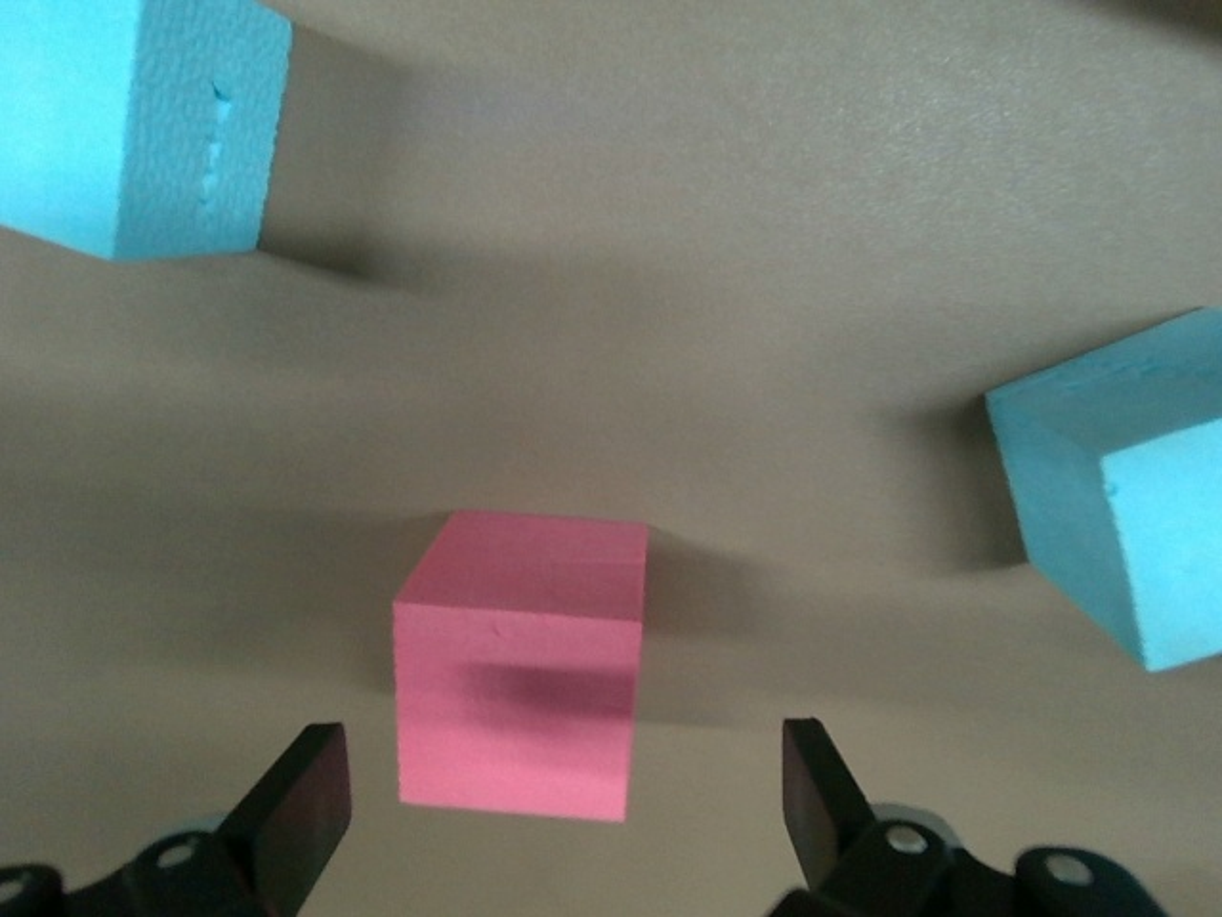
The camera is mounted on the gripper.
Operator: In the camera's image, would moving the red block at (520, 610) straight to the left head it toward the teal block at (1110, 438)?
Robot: No
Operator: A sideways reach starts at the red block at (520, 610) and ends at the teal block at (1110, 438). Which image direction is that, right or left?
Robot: Right
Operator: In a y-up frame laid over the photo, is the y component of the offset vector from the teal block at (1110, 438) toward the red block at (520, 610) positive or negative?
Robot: Negative
